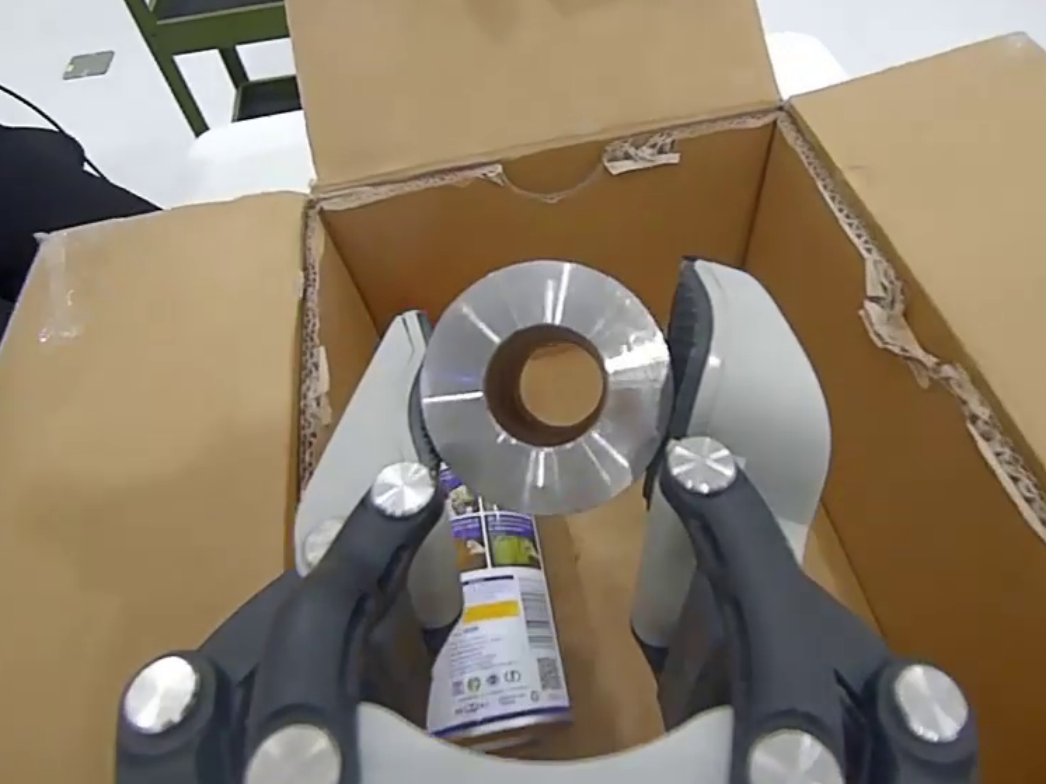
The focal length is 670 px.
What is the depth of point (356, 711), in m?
0.066
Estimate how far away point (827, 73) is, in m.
0.594
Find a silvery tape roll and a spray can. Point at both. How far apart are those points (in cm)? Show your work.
Silvery tape roll: at (532, 466), depth ≈ 10.6 cm
Spray can: at (501, 676), depth ≈ 26.1 cm
Difference in the image plane ≈ 11.9 cm
Depth difference = 26.1 - 10.6 = 15.5 cm
Straight-line distance = √(difference in the image plane² + depth difference²) = √(11.9² + 15.5²) = 19.5 cm
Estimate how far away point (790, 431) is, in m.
0.101
